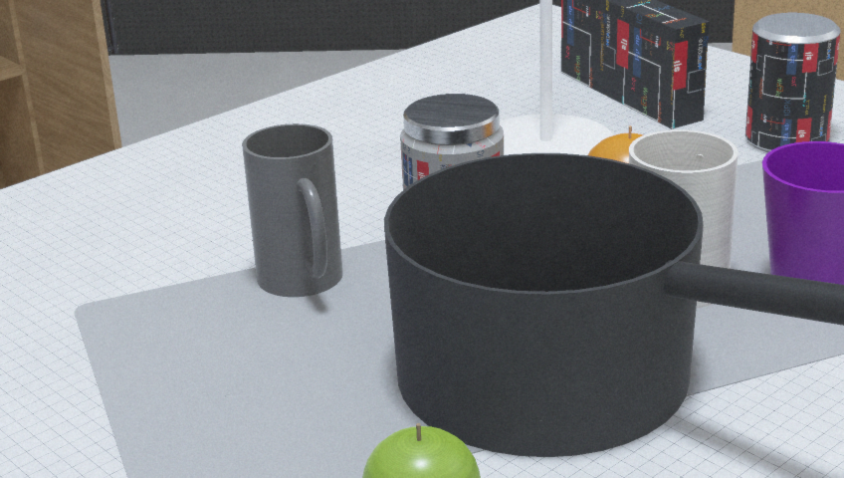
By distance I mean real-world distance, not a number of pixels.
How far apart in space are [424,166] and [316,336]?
0.569ft

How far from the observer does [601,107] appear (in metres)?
1.334

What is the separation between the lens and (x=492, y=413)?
82.3cm

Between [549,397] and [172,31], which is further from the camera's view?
[172,31]

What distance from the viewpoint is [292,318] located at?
99.3cm

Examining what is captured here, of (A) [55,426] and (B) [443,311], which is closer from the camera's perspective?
(B) [443,311]

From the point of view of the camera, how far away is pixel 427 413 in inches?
33.87

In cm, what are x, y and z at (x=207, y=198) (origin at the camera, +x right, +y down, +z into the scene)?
(-18.5, -3.5, 118.4)

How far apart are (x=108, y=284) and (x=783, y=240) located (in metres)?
0.504

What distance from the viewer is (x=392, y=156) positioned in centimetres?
124.7

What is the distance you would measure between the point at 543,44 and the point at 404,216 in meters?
0.340

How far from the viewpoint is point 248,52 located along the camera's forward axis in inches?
165.67

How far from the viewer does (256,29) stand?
4.173m

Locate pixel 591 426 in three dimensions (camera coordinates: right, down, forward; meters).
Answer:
(0.102, 0.113, 0.823)

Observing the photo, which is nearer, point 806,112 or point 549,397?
point 549,397

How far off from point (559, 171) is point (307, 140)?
199 mm

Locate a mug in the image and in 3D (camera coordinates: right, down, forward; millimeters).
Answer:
(293, 209), at (-93, -21, 987)

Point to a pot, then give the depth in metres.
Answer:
[558,341], 0.791 metres

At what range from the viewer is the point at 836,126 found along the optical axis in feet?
4.154
